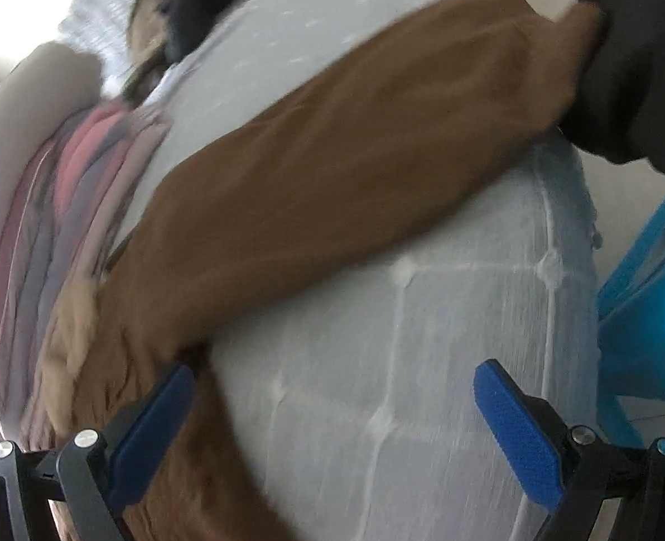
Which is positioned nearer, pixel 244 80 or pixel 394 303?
pixel 394 303

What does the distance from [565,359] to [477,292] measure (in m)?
0.051

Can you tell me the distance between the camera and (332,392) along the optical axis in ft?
0.559

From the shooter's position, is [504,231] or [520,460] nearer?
[520,460]

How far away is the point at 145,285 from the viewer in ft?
0.884

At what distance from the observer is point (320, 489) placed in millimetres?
155

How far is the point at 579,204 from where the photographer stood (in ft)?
0.484

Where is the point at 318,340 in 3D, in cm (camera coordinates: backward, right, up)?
(-18.5, -0.7, -3.8)

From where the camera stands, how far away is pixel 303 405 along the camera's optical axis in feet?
0.586

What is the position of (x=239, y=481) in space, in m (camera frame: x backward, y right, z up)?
(-0.180, -0.059, -0.132)

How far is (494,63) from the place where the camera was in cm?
16.3

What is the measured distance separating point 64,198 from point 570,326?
709mm

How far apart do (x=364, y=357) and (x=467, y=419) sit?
60 millimetres

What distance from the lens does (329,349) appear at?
0.180m

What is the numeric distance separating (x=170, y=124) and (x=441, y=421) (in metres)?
0.598

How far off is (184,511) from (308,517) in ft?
0.350

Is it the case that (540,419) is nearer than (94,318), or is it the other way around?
(540,419)

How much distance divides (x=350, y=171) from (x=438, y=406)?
136 millimetres

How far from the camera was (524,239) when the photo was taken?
0.452 feet

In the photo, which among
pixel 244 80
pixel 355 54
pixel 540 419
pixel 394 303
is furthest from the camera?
pixel 244 80

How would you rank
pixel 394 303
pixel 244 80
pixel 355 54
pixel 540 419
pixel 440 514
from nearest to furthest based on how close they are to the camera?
pixel 540 419 → pixel 440 514 → pixel 394 303 → pixel 355 54 → pixel 244 80

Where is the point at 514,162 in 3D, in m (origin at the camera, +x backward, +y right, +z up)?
(-0.148, 0.090, 0.054)

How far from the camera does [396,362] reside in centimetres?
15.5
